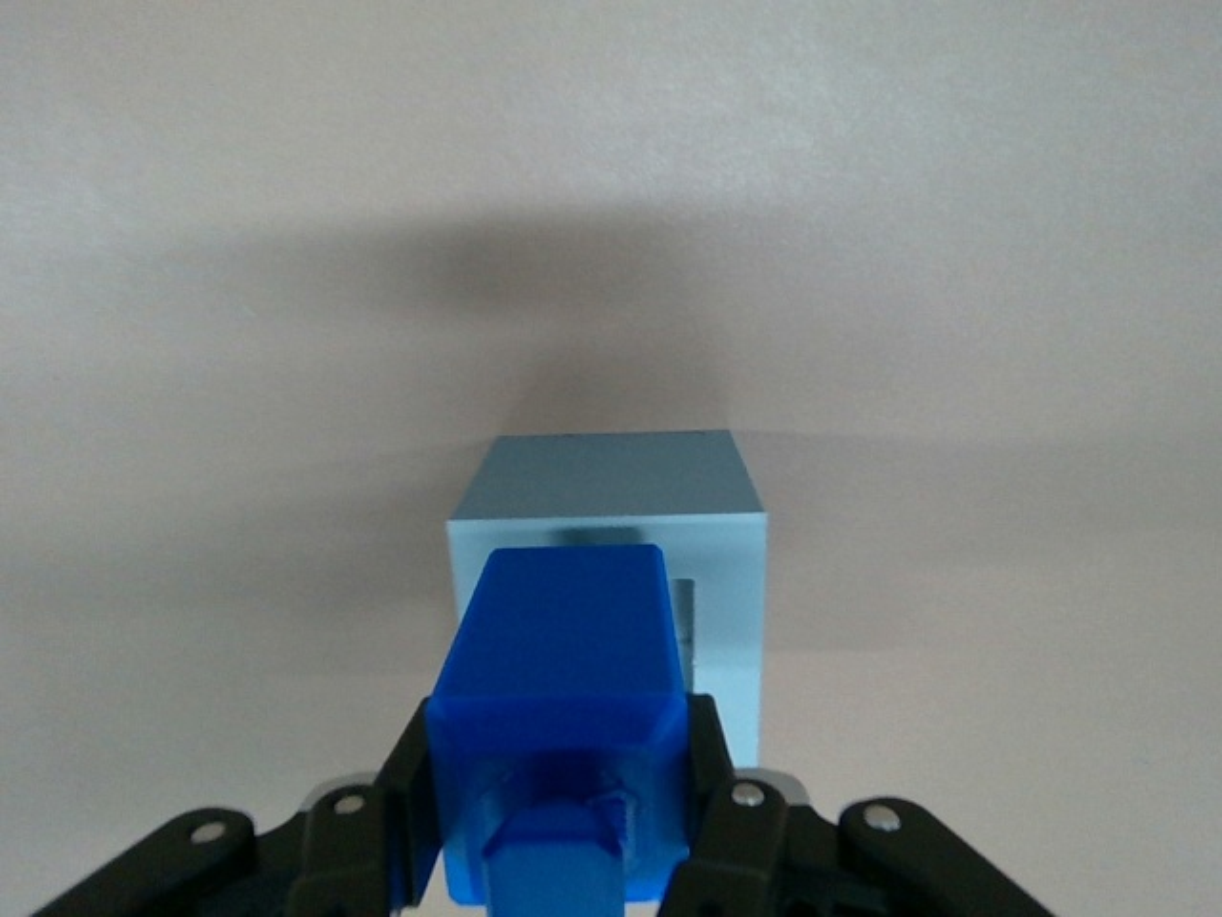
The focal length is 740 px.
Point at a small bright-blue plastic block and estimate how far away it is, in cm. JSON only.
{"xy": [558, 705], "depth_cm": 13.3}
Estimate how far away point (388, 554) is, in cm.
30.0
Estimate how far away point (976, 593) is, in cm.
30.3
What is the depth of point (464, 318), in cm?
26.8
